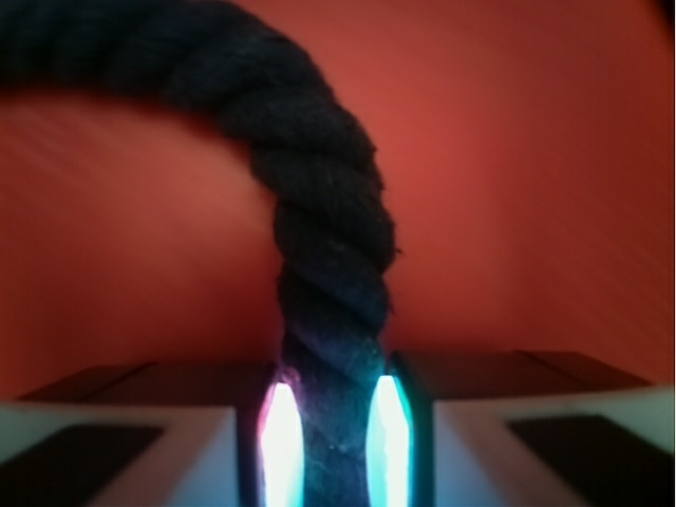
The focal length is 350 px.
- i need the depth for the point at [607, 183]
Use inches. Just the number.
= 3.3
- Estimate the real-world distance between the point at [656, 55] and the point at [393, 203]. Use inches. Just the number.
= 3.6
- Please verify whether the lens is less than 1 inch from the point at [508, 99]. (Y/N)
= N.
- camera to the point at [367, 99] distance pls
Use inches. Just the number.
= 3.0
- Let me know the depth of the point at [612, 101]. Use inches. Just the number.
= 3.2
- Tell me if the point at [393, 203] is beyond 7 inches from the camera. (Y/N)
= N.
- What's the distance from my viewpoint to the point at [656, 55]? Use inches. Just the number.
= 3.3
